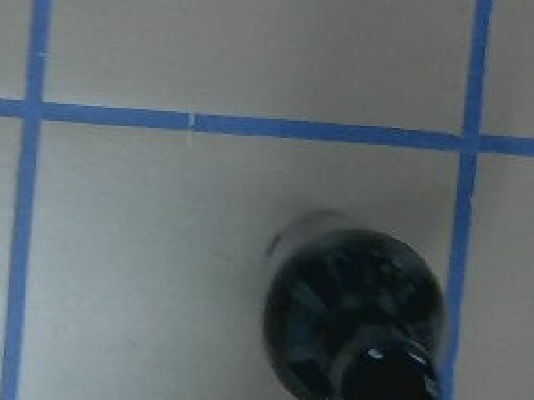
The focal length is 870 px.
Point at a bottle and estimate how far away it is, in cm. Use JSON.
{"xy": [355, 314], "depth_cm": 30.3}
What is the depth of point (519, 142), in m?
0.48
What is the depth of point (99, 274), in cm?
48.4
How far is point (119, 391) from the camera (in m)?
0.49
